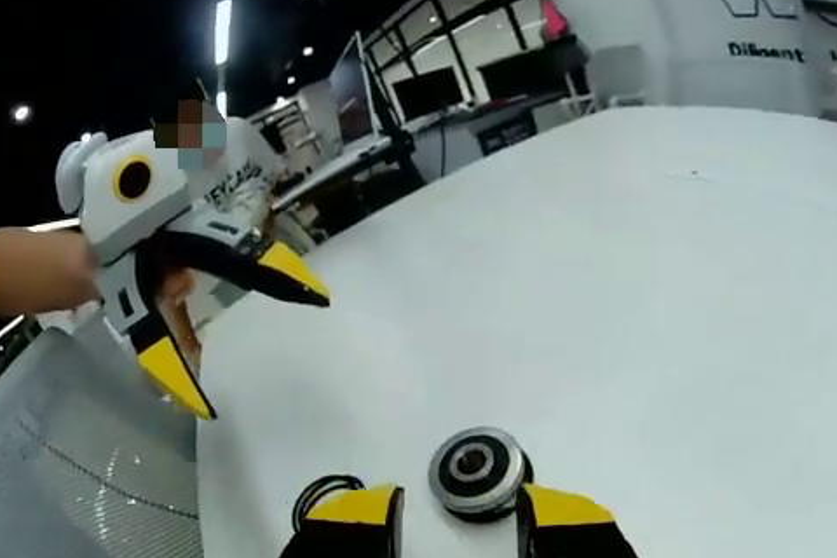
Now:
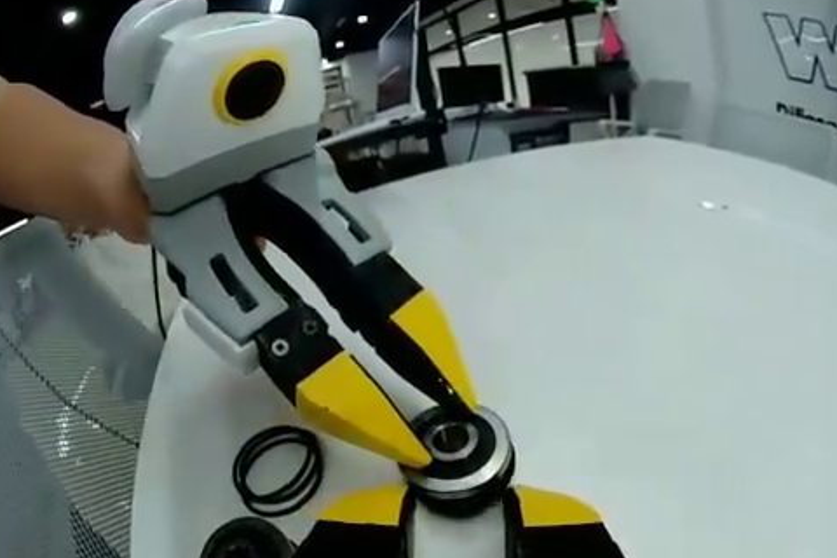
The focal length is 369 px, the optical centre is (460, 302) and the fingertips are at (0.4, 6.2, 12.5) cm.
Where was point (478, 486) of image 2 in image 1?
[496, 500]
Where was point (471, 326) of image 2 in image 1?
[476, 344]
